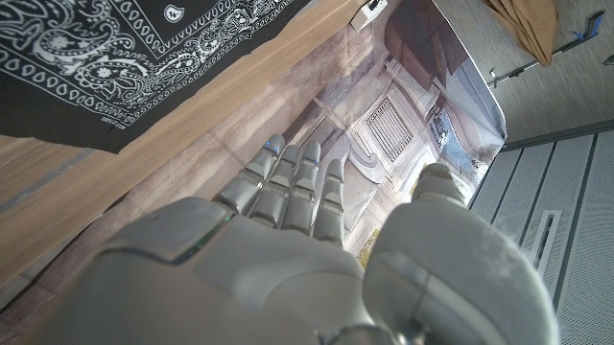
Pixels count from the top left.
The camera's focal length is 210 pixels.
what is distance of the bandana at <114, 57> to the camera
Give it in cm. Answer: Roughly 20.5 cm.
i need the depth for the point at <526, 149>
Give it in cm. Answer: Roughly 178.7 cm.
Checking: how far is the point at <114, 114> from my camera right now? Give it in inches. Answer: Roughly 10.4 in.
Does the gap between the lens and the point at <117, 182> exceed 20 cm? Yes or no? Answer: Yes.
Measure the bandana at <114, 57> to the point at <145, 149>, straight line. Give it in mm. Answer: Roughly 240 mm.
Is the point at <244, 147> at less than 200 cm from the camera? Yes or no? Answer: Yes.
